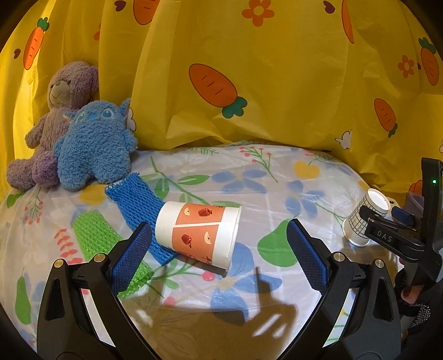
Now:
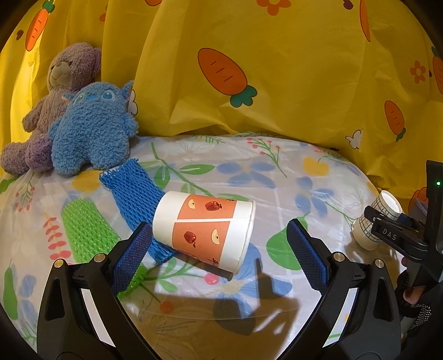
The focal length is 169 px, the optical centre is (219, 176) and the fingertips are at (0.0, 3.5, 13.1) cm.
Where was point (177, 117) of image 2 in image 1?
[173, 132]
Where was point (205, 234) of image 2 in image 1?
[199, 236]
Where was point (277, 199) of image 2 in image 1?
[268, 203]
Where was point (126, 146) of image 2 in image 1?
[127, 161]
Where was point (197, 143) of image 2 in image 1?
[193, 155]
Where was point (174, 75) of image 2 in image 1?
[167, 94]
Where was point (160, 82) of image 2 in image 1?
[155, 101]
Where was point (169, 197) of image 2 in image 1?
[168, 206]
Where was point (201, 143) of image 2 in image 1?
[197, 154]
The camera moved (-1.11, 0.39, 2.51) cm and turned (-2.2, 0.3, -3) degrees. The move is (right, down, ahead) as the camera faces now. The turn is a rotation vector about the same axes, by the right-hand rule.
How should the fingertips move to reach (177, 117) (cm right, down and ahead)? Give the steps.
Match in image 1: (173, 132)
Lens distortion: small
With the camera's turn undone = (173, 132) rotated by (2.2, -0.3, 3) degrees = (174, 123)
Disparity in y = 123 − 117 = 6 px, too small to triangulate
Depth by eye ≈ 29.9 cm
Right of the camera ≈ -7.9 cm
Down from the camera ≈ -11.1 cm
Offset = (right, down, depth) − fingertips = (-7.9, -11.1, 29.9) − (0.0, 3.5, 13.1) = (-7.9, -14.6, 16.8) cm
Would the fingertips close on that exact spot? no
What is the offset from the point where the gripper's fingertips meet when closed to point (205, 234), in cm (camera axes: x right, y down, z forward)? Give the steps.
Match in image 1: (199, 236)
Lens distortion: small
With the camera's turn undone = (199, 236) rotated by (2.2, -0.3, 3) degrees = (195, 228)
Disparity in x = 195 − 205 = -10 px
Pixels from centre = 195 − 219 = -24 px
Depth = (focal length × move right − pixels from centre × move ahead) ÷ disparity = (169 × (-1.11) − (-24) × 2.51) ÷ (-10) = (-187.59 − (-60.24)) ÷ (-10) = -127.35 ÷ (-10) = 12.7 cm
Right of the camera ≈ -1.1 cm
Down from the camera ≈ 4.6 cm
Offset = (right, down, depth) − fingertips = (-1.1, 4.6, 12.7) − (0.0, 3.5, 13.1) = (-1.1, 1.1, -0.4) cm
Would the fingertips close on that exact spot? maybe
